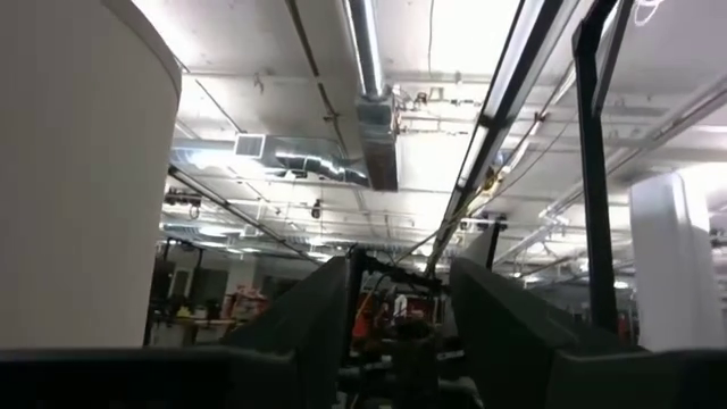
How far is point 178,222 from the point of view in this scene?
529.6 centimetres

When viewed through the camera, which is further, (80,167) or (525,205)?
(525,205)

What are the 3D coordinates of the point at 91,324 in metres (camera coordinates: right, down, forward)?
(-0.133, 0.056, 0.176)

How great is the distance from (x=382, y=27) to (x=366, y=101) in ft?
1.721

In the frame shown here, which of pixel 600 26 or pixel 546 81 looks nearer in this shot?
pixel 600 26

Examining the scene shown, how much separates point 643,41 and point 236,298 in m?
4.931

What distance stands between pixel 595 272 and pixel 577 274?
16.517 ft

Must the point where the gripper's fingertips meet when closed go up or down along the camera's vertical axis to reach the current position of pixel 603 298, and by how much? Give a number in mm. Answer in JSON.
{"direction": "down", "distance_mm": 156}

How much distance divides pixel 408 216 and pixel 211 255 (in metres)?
2.896

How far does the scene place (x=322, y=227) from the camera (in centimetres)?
559.0

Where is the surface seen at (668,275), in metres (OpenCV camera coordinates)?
(2.695, 0.600, 3.246)

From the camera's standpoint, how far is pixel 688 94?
2.710 m

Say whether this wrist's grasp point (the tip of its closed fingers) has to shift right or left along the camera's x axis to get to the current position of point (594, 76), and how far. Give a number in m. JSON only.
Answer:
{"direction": "right", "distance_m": 0.558}

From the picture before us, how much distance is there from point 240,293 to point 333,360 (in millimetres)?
5356

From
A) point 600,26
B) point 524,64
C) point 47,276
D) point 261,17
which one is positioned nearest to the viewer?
point 47,276

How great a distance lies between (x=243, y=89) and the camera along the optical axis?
3.202 m

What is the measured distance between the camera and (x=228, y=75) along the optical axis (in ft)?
10.037

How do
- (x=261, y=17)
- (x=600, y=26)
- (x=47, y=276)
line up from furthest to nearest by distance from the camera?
(x=261, y=17) → (x=600, y=26) → (x=47, y=276)

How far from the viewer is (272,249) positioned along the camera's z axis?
542.5 centimetres

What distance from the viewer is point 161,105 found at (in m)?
0.223

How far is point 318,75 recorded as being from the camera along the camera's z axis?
2.930 meters

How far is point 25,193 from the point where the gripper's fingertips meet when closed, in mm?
160

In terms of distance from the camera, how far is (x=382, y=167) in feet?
11.916

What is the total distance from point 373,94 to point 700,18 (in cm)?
204.4

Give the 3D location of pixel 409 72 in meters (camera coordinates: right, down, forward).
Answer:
(0.323, -1.027, 2.771)

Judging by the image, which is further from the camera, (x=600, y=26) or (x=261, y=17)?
(x=261, y=17)

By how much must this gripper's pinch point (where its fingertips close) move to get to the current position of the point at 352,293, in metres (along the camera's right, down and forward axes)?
(-0.056, 0.265, 1.114)
